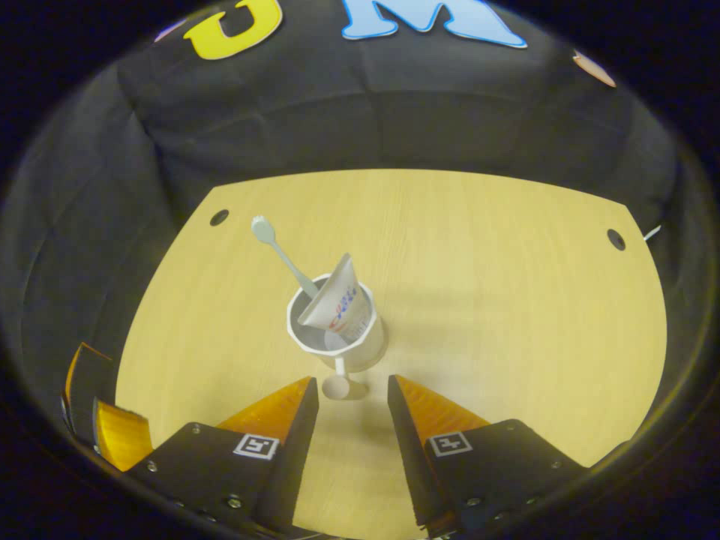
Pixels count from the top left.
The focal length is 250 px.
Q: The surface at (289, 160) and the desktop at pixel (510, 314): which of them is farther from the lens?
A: the surface at (289, 160)
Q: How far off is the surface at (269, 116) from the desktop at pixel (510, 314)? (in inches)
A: around 26.8 in
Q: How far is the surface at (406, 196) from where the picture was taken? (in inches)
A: around 16.3 in
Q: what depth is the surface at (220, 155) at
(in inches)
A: around 20.8 in
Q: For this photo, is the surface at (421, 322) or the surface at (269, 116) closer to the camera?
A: the surface at (421, 322)
